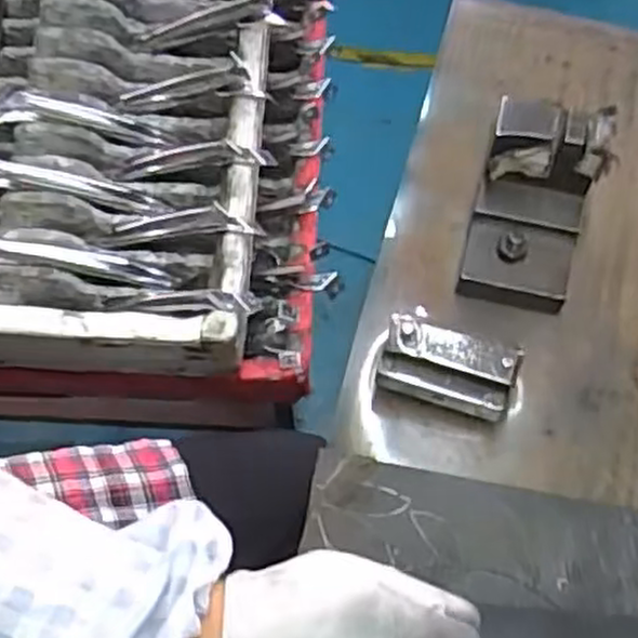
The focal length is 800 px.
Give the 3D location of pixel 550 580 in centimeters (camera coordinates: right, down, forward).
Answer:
(12.2, 13.7, 41.2)

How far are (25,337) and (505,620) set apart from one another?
406 mm

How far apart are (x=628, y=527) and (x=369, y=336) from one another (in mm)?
177

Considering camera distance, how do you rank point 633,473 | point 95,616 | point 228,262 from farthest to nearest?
point 228,262 > point 633,473 > point 95,616

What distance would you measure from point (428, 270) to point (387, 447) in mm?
113

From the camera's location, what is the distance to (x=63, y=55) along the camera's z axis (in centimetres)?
72.2

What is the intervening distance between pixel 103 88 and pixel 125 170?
0.082 meters

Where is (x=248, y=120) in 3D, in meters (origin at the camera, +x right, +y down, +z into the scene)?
(-0.059, -0.165, 0.690)

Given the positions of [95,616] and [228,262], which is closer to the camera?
[95,616]

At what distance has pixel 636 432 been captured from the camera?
0.451m

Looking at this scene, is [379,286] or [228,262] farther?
[228,262]

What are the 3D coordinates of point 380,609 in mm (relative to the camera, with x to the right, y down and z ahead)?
(26, 122, 330)

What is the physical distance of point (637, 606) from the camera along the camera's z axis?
0.410 meters

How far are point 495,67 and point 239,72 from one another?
0.224m

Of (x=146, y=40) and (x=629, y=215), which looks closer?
(x=629, y=215)

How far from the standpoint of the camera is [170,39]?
752mm

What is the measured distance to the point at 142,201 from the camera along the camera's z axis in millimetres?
688

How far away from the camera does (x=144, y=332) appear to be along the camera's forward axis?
610 mm

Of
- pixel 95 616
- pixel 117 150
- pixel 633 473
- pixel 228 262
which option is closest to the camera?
pixel 95 616

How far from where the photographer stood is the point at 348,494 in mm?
435

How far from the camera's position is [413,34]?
5.576 feet

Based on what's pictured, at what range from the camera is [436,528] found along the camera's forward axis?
426 mm

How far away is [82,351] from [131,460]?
0.405ft
